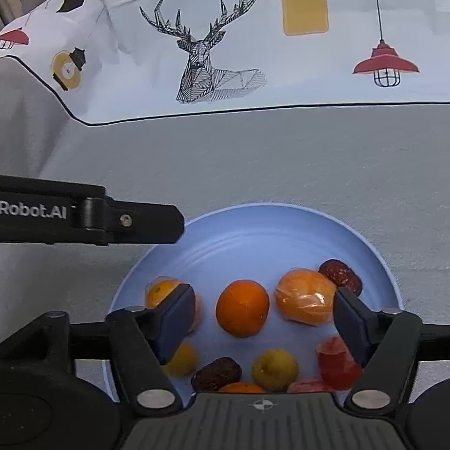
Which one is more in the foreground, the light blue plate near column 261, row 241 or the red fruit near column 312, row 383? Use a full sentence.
Measured from the camera, the closer of the light blue plate near column 261, row 241 and the red fruit near column 312, row 383 is the red fruit.
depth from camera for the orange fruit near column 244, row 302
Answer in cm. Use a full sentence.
Measured from the camera, the orange fruit near column 244, row 302 is 21.6 cm away.
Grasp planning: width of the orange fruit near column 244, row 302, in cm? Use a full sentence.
Side to side, the width of the orange fruit near column 244, row 302 is about 3.2 cm.
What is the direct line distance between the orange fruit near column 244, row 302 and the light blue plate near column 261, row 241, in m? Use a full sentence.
The real-world distance between the orange fruit near column 244, row 302 and the light blue plate near column 261, row 241 is approximately 0.069 m.
